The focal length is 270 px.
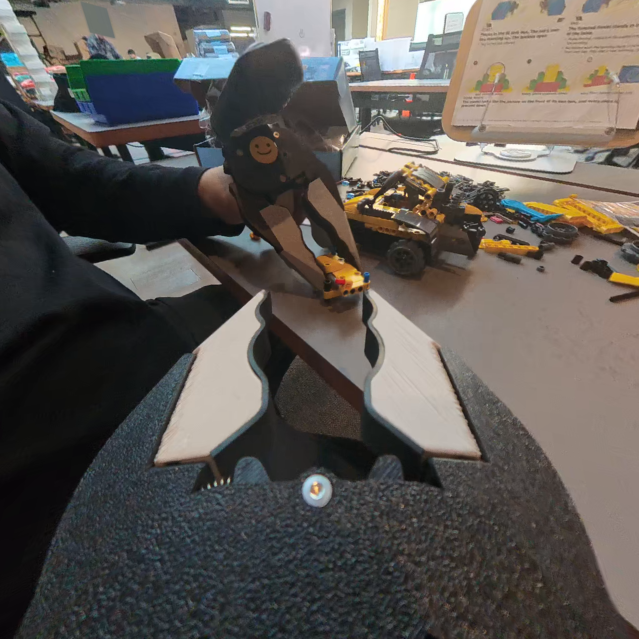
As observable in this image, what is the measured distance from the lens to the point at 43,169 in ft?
0.955

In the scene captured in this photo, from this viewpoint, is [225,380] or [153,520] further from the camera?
[225,380]

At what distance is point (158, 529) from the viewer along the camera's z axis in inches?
1.82

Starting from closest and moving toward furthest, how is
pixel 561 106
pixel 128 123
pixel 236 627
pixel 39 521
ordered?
pixel 236 627
pixel 39 521
pixel 561 106
pixel 128 123

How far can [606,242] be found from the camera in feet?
1.084

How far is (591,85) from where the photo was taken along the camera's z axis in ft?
1.469

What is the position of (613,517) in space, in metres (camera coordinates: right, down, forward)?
(0.149, 0.100, 0.136)

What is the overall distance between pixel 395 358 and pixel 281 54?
0.197 metres

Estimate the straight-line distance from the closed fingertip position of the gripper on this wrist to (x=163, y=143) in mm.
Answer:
906

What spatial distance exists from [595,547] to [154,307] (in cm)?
48.5

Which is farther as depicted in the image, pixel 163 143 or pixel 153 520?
pixel 163 143

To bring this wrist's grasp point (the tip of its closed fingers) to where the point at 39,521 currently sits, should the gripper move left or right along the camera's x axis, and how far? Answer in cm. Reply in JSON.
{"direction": "left", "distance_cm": 16.5}

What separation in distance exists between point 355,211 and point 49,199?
349mm

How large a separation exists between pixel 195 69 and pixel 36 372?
0.593 metres

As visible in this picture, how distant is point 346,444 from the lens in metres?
0.264

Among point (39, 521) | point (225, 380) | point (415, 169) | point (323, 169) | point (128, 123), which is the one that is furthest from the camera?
point (128, 123)

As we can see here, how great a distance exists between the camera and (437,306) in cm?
25.9

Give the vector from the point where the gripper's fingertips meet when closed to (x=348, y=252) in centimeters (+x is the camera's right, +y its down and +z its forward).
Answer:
(2.9, -5.3, 11.5)

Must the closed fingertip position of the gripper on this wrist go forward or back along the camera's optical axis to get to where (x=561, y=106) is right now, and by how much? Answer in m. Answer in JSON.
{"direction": "forward", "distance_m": 0.311}

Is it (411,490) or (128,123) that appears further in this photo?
(128,123)

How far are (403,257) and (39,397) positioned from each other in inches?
12.15

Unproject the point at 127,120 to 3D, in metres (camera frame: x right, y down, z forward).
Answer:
(-0.540, -0.560, 0.755)

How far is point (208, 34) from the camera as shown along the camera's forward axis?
3435 mm

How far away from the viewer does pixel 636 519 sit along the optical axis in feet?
0.443

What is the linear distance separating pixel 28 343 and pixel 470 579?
244 millimetres

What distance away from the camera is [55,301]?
0.627 feet

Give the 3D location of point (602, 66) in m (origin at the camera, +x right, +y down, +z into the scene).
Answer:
(0.464, -0.414, 0.439)
